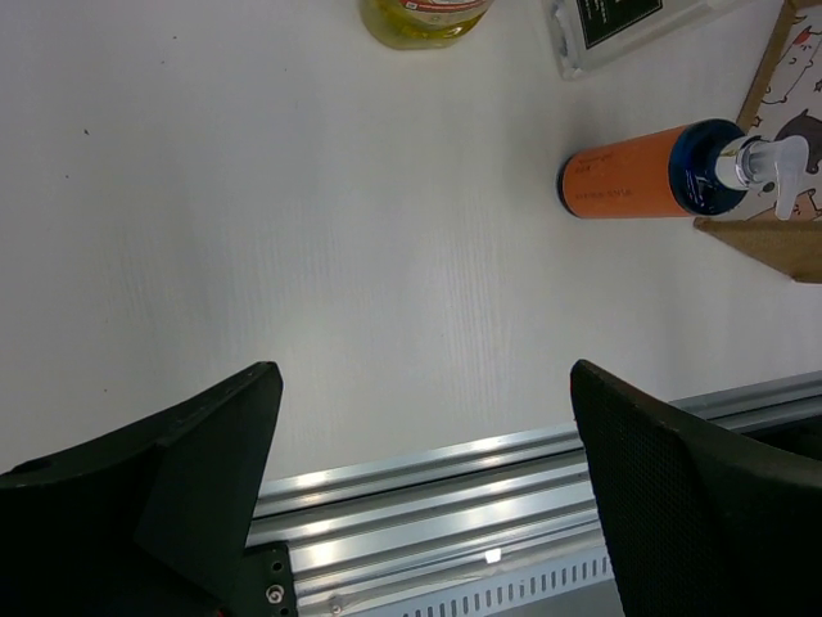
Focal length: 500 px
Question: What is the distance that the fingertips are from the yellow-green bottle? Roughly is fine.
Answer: 266 mm

